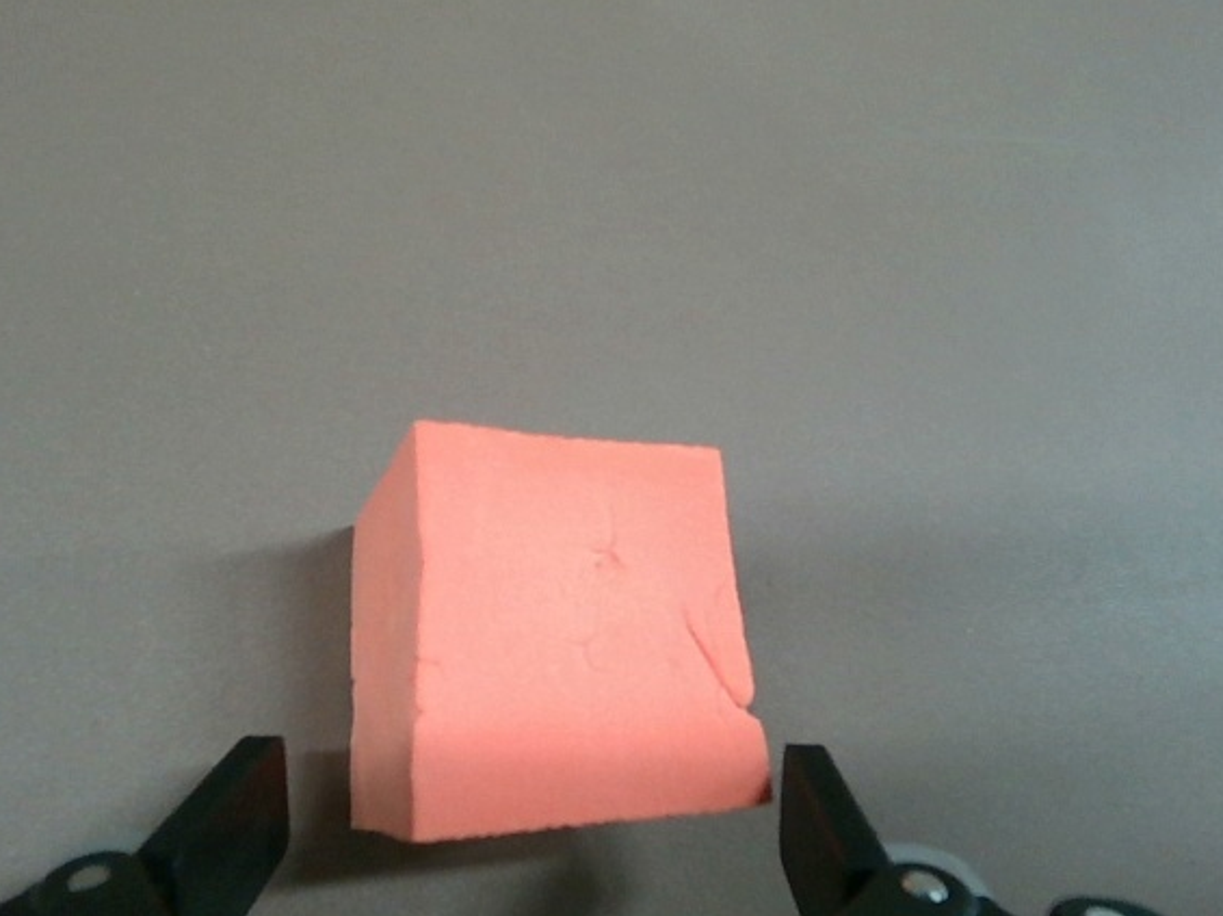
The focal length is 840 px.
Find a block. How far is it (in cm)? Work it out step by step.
Position in the image: (550, 661)
Opposite edges: (560, 438), (560, 826)
Span in pixels = 826 - 438 = 388 px
True span ≈ 5.9 cm
Depth = focal length * true span / span in pixels = 840 * 5.9 / 388 = 12.8 cm
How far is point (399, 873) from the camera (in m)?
0.16
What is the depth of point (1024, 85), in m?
0.35
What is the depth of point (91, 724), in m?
0.15
